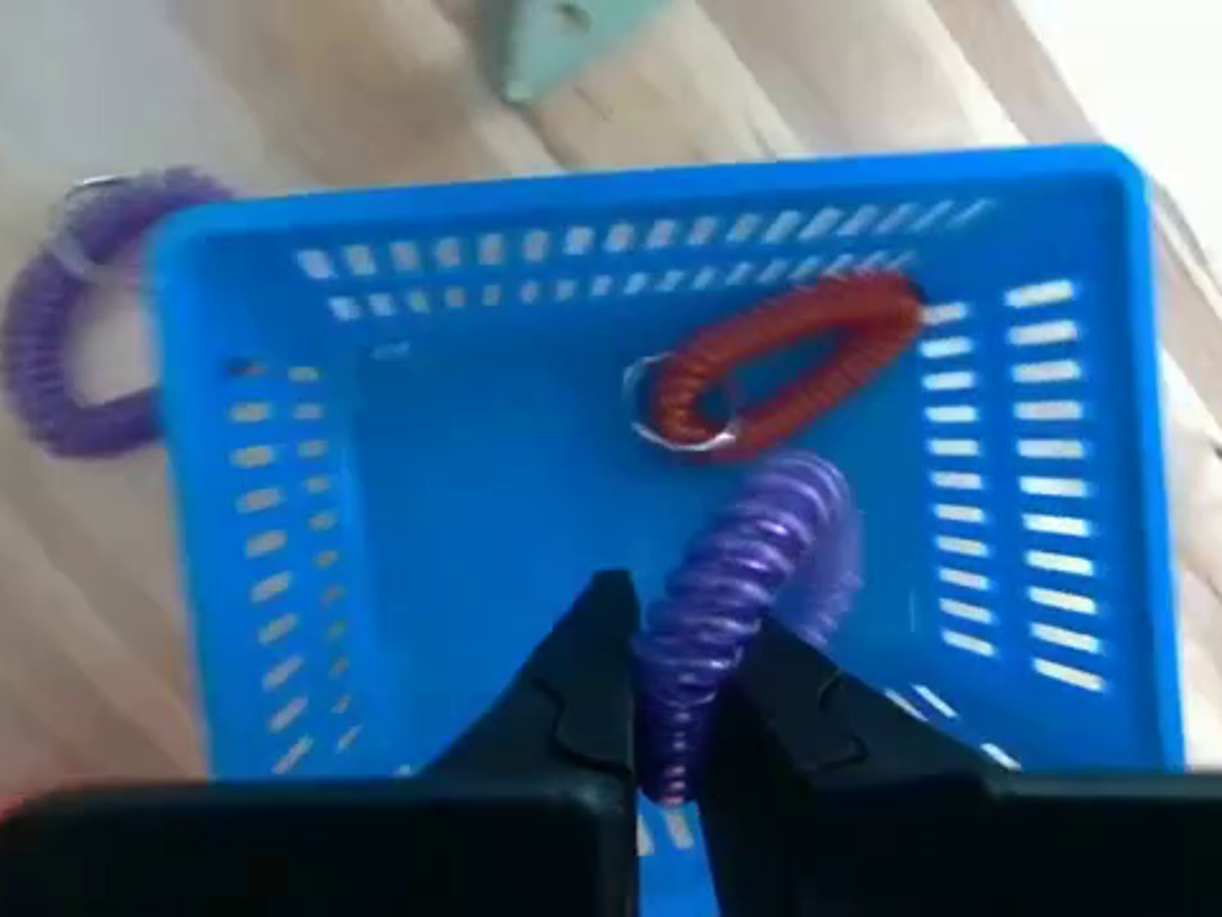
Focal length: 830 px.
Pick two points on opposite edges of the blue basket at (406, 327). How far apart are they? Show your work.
Physical size ≈ 15.0 cm
Edges: (181, 512), (1160, 454)
Size in pixels = √((1160 − 181)² + (512 − 454)²) = 981 px
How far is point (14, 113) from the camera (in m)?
0.16
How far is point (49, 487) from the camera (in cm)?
16.6
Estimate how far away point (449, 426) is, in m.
0.17
